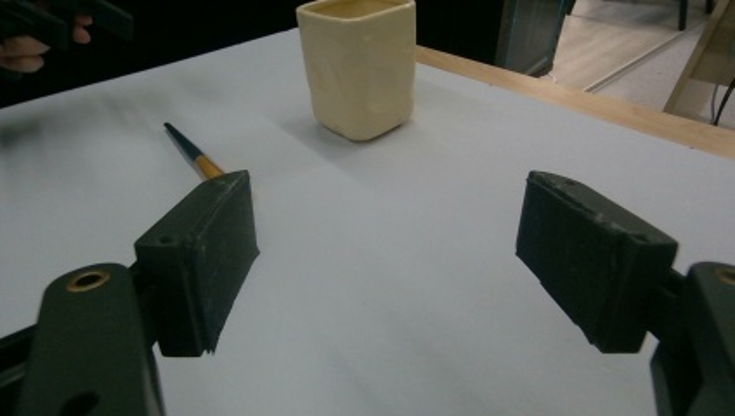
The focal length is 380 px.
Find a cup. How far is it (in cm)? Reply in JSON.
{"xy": [357, 32], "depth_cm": 28.7}
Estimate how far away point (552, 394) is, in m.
0.17
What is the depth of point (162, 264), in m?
0.07
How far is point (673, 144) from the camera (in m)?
0.33
